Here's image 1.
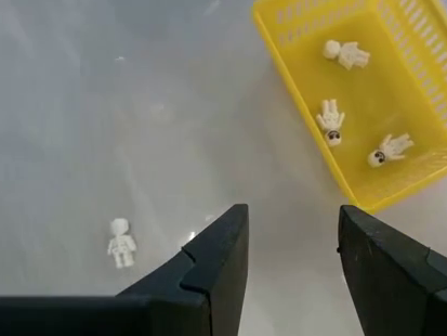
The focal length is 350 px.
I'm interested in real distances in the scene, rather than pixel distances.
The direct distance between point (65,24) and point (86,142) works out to 10 centimetres.
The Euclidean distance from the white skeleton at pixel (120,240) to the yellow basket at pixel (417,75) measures 25 centimetres.
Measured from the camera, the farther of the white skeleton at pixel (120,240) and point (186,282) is the white skeleton at pixel (120,240).
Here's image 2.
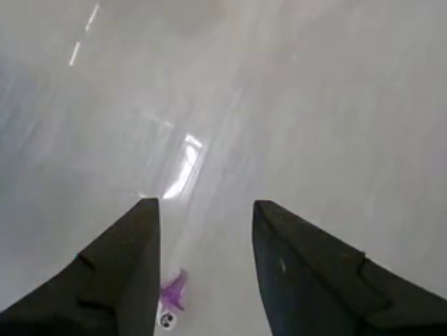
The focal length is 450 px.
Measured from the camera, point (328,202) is 33 centimetres away.
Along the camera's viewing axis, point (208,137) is 31 centimetres out.
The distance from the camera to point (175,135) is 30 centimetres.
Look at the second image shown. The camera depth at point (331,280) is 7 centimetres.
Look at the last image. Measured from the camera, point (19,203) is 27 centimetres away.
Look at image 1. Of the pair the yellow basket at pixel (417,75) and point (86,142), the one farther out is point (86,142).
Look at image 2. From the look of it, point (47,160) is 27 centimetres from the camera.
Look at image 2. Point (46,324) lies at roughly 3 centimetres from the camera.
